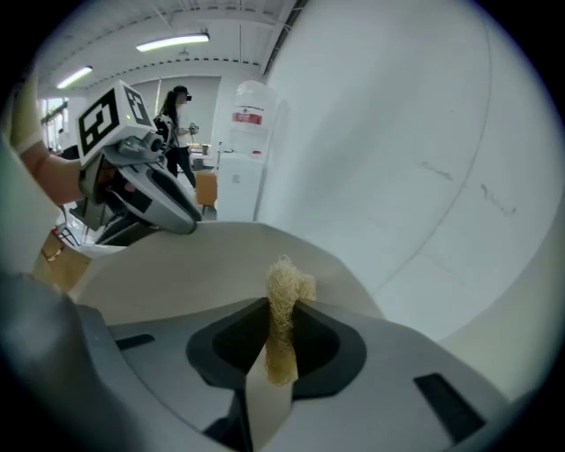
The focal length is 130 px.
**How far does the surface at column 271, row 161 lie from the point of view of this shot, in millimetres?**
roughly 769 mm

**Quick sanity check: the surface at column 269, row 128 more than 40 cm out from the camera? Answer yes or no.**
yes

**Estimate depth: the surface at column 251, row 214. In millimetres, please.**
roughly 1009 mm

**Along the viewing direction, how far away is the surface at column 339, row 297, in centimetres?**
roughly 15.5 cm

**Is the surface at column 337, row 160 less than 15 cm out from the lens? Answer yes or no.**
no

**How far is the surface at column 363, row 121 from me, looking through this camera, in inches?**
roughly 6.7 in

